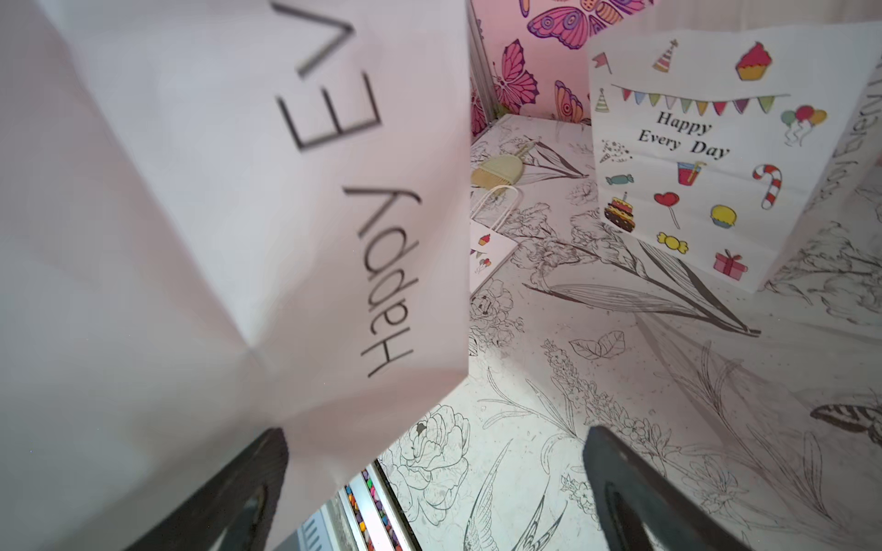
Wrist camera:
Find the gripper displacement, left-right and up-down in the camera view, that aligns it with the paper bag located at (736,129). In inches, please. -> right by 10.8 inches, up by 2.7 inches
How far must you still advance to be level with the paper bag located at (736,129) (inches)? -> 9.6 inches
